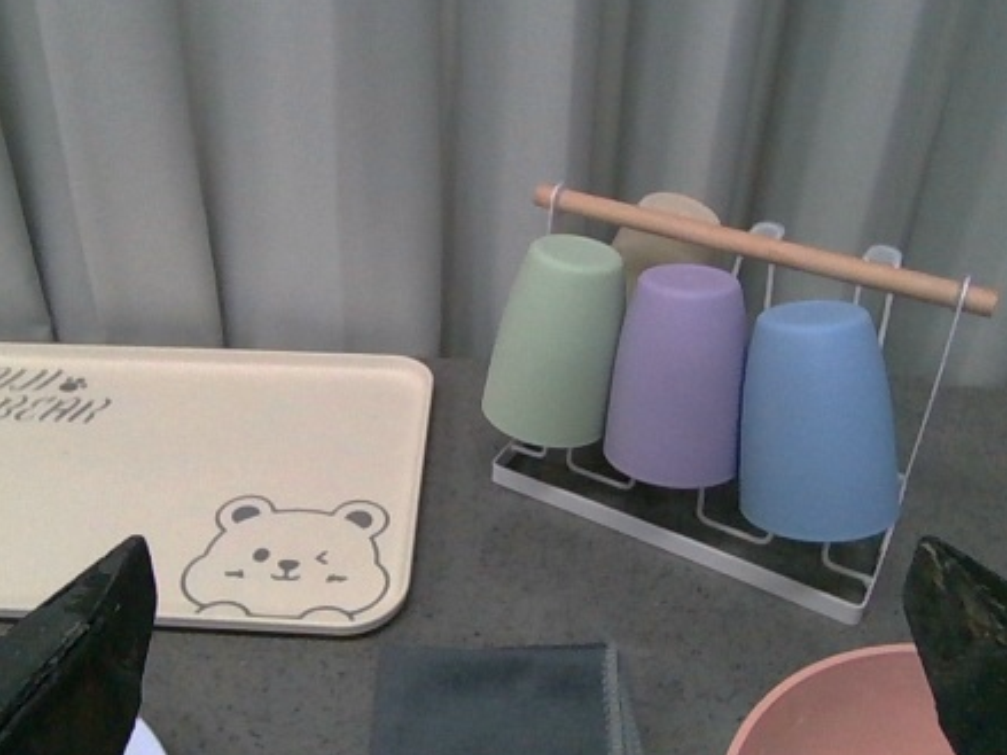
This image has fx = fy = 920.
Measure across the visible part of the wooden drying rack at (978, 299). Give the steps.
Real size ~ 26.0 cm
Opposite edges: (535, 190), (997, 303)
Size in pixels = sqrt((997 - 535)**2 + (303 - 190)**2) = 476 px
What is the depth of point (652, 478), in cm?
49.7
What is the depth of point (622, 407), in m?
0.501
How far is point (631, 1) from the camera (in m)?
0.628
